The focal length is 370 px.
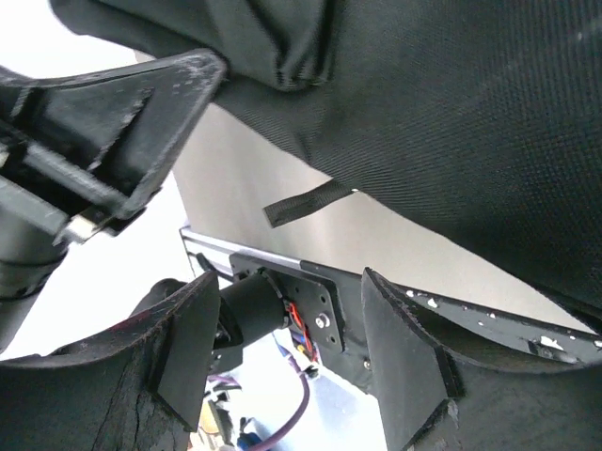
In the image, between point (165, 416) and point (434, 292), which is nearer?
point (165, 416)

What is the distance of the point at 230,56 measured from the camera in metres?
0.161

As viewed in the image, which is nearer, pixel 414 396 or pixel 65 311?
pixel 414 396

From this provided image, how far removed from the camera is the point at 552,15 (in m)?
0.084

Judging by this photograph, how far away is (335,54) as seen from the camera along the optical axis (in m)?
0.137

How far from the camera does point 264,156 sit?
0.338 m

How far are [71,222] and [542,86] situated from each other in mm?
166

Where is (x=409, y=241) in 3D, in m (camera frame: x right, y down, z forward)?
(0.069, 0.008, 0.233)

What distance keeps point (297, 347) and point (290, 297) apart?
0.243 feet

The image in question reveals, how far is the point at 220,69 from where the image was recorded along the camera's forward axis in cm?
16.7

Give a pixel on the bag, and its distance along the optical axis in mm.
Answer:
(451, 113), 110 mm

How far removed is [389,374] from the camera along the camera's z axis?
10.6 centimetres

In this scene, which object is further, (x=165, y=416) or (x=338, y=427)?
(x=338, y=427)

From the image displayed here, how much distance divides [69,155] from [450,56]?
0.156 meters

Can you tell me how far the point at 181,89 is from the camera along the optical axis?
0.167 meters

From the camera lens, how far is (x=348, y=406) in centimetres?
36.9

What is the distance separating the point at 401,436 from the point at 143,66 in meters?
0.173

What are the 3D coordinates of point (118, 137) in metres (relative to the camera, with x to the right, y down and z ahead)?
(-0.081, -0.041, 0.163)
